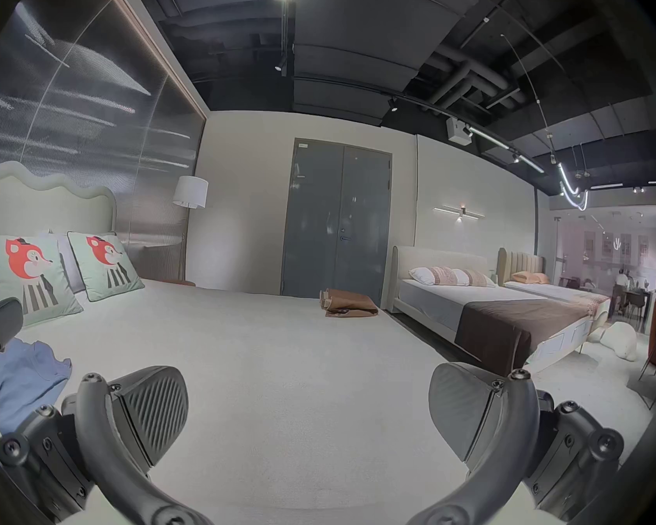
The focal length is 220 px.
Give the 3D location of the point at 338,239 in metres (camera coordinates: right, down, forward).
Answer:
(0.147, -0.318, 3.007)

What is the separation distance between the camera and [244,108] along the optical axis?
2.621m

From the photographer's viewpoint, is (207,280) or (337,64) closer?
(337,64)

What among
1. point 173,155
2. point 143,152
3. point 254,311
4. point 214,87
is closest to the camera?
point 254,311

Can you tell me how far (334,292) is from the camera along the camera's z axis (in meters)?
1.288

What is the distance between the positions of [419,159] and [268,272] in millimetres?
2845

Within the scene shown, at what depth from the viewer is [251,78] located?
2.576 m

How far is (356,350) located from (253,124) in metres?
3.222

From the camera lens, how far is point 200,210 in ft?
8.683

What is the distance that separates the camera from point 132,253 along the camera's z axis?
1.507m

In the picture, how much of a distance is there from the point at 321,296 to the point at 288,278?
5.575 feet

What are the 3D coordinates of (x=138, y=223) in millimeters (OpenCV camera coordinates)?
(-1790, -372, 1571)

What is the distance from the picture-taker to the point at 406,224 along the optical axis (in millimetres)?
3133

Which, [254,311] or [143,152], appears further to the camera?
[143,152]

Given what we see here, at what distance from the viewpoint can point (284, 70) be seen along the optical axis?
64.09 inches

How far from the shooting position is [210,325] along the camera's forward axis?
739 mm

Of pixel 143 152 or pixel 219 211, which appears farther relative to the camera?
pixel 219 211

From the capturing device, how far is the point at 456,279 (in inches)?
105.04

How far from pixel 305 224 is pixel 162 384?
2918 mm

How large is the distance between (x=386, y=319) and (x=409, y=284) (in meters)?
1.738

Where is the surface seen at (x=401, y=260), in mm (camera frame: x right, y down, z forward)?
(1013, -30, 2941)

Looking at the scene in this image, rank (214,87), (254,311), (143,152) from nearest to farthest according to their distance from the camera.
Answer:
(254,311) → (143,152) → (214,87)

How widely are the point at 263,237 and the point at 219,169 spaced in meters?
1.172
